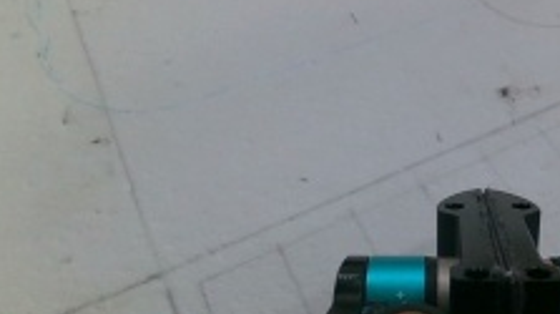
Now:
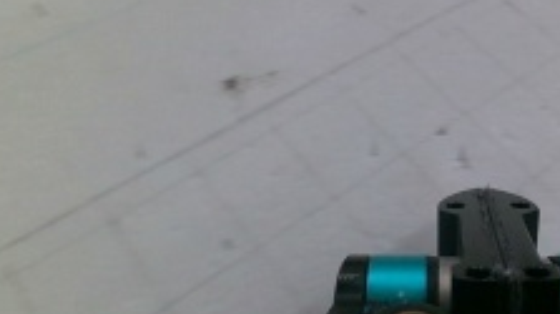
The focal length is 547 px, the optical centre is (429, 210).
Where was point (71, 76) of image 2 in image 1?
[381, 72]
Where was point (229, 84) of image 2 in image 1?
[503, 92]
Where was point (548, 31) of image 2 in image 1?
out of view
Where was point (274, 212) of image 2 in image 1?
[546, 198]
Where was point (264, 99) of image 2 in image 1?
[531, 108]
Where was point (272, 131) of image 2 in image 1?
[539, 135]
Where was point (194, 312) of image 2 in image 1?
hidden
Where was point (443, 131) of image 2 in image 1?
out of view
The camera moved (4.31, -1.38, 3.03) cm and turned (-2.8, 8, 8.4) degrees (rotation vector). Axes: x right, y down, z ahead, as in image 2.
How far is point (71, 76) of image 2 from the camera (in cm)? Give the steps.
Match in image 1: (381, 72)
Lens distortion: small
Corrected for the turn = (381, 72) rotated by (2.8, -8, -8.4) degrees = (279, 54)
Shift in x = 279 - 71 = 208 px
Pixels from centre = 279 - 429 = -150 px
Depth = (focal length · move right - pixels from centre · move ahead) / shift = (547 · 4.31 - (-150) · 3.03) / 208 = (2357.57 - (-454.5)) / 208 = 2812.07 / 208 = 13.5 cm
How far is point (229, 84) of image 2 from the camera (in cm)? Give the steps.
Match in image 1: (503, 92)
Lens distortion: small
Corrected for the turn = (503, 92) rotated by (2.8, -8, -8.4) degrees = (407, 61)
Shift in x = 407 - 229 = 178 px
Pixels from centre = 407 - 429 = -22 px
Depth = (focal length · move right - pixels from centre · move ahead) / shift = (547 · 4.31 - (-22) · 3.03) / 178 = (2357.57 - (-66.66)) / 178 = 2424.23 / 178 = 13.6 cm
